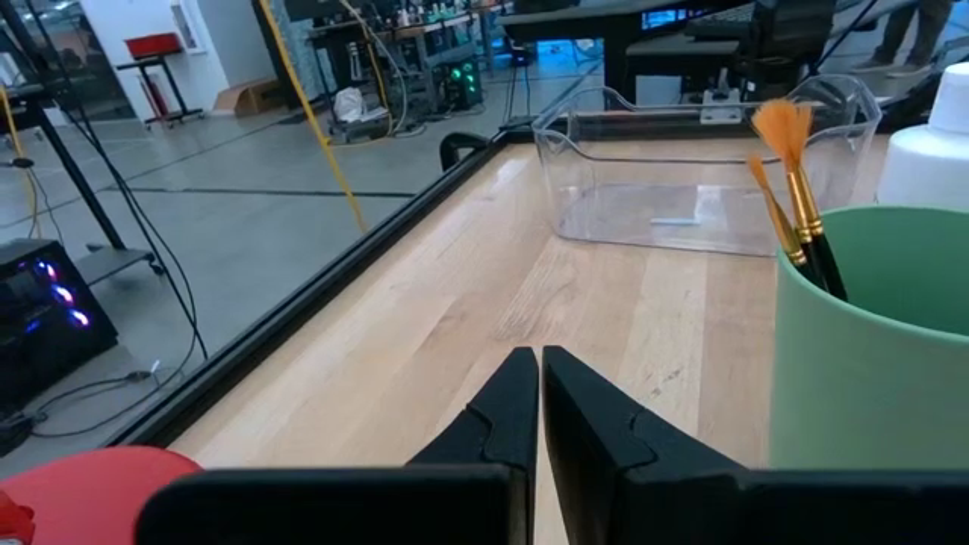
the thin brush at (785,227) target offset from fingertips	right 9.8 centimeters / up 1.2 centimeters / forward 7.8 centimeters
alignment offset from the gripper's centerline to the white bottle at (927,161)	right 16.8 centimeters / up 3.3 centimeters
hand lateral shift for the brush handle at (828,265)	right 11.4 centimeters
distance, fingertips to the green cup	11.1 centimeters
